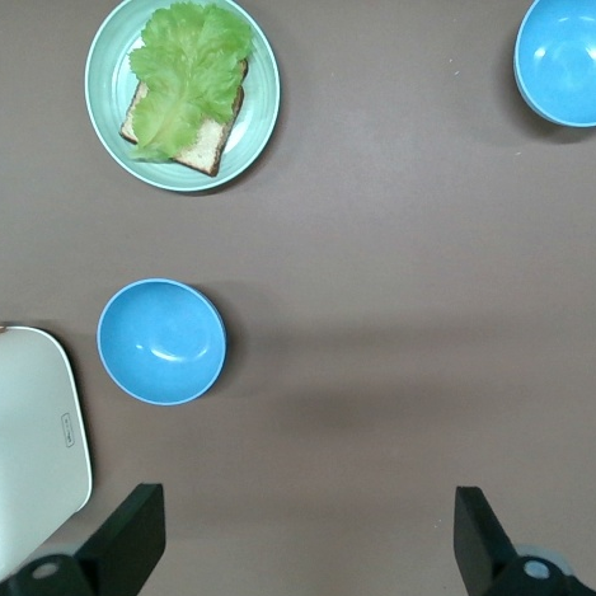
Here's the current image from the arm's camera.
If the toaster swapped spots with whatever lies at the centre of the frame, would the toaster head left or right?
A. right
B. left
A. right
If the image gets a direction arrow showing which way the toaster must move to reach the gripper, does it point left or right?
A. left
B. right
B. right
